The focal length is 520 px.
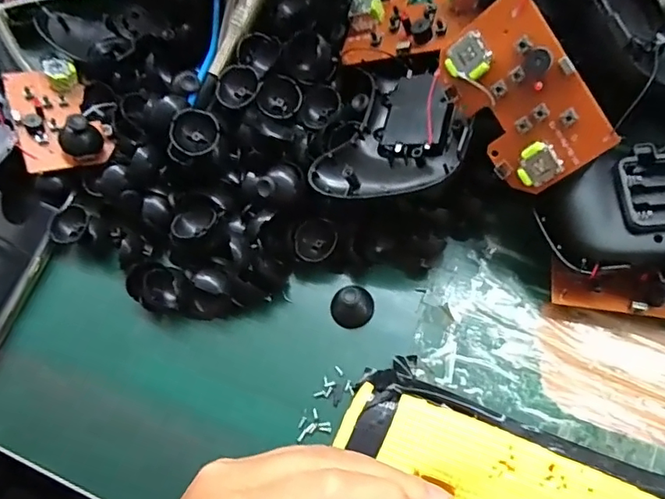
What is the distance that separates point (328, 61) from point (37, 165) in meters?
0.205

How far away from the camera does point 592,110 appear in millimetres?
265

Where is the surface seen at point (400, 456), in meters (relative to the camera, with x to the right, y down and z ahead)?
(0.036, 0.111, 0.266)

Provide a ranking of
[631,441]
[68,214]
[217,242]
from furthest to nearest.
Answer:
[68,214]
[217,242]
[631,441]

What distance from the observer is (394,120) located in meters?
0.319

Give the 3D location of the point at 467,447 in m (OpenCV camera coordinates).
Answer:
(0.072, 0.106, 0.264)

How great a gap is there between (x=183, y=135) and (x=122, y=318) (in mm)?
154

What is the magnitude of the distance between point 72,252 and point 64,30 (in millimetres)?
177

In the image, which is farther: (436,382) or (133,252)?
(133,252)

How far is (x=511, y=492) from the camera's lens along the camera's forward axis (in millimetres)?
252

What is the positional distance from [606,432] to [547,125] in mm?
168

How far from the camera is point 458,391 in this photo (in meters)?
0.293

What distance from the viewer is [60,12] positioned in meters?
0.430

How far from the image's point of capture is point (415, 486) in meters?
0.188

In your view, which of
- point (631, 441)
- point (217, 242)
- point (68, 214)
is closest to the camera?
point (631, 441)

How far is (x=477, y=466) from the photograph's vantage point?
0.260m

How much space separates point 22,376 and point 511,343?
1.046 feet

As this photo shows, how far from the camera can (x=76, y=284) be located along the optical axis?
0.374 metres

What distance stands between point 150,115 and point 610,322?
0.306m

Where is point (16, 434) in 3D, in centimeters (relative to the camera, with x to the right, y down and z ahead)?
(-20.9, 12.4, 34.2)

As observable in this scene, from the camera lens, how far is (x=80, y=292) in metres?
0.375

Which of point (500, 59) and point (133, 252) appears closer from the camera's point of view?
point (500, 59)
